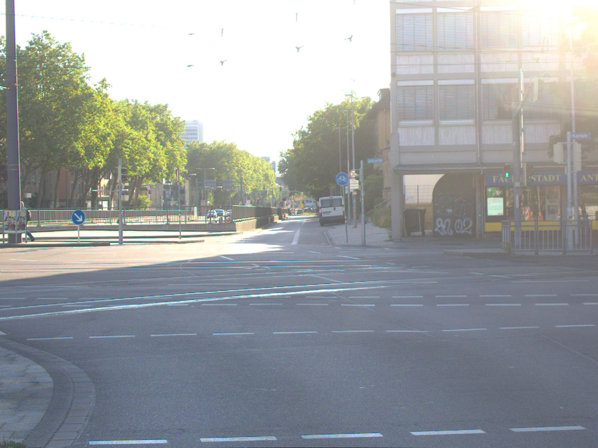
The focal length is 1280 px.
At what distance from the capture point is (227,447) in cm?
802

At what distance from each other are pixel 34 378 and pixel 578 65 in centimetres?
4616

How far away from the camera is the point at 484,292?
826 inches

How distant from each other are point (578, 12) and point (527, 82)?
3.64m

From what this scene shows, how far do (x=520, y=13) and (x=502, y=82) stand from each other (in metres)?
3.01

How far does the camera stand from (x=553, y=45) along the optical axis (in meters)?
54.4

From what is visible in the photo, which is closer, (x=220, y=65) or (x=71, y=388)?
(x=71, y=388)

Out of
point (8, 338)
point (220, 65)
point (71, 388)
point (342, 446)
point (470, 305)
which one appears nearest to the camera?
point (342, 446)

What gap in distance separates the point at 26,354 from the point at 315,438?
211 inches

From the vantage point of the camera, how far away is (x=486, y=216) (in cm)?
5899

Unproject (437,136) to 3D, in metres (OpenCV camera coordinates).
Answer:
(5.98, -3.77, 55.11)

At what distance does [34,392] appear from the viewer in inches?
404

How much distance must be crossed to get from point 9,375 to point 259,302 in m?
8.43

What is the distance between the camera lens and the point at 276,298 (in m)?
20.4

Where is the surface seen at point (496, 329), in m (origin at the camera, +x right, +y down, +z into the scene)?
(2.39, 1.28, 15.49)

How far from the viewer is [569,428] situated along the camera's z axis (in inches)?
346

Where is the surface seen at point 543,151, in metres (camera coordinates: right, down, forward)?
(10.48, -3.08, 54.70)

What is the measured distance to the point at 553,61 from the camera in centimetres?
5451

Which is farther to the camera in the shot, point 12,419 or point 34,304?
point 34,304

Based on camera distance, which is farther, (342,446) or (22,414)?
(22,414)

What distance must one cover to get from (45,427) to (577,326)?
8.71 metres

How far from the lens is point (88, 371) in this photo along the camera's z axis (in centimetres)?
1170

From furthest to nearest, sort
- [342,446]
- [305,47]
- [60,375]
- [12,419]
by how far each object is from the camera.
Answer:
1. [305,47]
2. [60,375]
3. [12,419]
4. [342,446]
